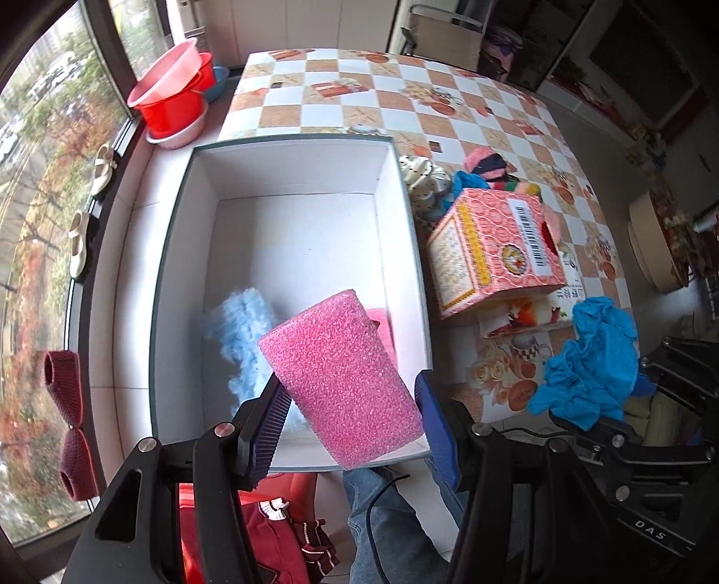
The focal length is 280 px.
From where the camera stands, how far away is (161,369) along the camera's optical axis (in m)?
0.169

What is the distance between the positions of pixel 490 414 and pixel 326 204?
1.026 feet

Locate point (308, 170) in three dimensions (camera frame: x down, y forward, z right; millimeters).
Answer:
(-149, 273, -49)

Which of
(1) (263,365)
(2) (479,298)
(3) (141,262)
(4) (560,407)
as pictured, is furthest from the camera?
(3) (141,262)

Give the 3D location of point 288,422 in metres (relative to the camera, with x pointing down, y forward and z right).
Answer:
(0.096, 0.211, -0.053)

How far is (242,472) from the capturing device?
6.3 centimetres

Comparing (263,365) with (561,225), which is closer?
(263,365)

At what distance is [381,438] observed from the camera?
0.335 ft

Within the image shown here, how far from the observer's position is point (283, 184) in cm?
29.2

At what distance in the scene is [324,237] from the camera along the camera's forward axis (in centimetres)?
30.1

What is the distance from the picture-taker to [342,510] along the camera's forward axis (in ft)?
2.281

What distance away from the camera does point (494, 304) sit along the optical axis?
21.0cm

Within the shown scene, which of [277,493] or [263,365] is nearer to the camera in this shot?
[263,365]

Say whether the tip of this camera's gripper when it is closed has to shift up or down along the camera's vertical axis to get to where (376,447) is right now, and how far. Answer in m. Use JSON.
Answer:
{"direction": "down", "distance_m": 0.022}

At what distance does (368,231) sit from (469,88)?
0.494 m

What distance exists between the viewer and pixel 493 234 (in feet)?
0.523

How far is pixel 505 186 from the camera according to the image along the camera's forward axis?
301 millimetres

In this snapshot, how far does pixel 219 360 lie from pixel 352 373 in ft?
0.604

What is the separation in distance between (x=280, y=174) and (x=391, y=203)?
0.127 metres

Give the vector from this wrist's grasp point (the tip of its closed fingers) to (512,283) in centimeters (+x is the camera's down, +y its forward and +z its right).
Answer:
(-4.9, 2.0, 9.9)

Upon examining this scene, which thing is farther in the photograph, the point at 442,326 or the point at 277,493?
the point at 277,493

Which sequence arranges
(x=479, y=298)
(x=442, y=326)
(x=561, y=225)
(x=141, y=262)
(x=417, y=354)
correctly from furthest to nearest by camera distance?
(x=141, y=262), (x=561, y=225), (x=442, y=326), (x=417, y=354), (x=479, y=298)

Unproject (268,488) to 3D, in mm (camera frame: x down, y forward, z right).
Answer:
(388, 479, -179)

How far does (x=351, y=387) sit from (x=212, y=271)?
0.795 ft

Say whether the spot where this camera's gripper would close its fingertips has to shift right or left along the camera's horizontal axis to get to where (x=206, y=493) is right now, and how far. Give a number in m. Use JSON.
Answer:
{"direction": "left", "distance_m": 0.035}

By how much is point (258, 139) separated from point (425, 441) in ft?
0.976

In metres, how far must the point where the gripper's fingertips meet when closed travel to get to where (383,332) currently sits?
0.134
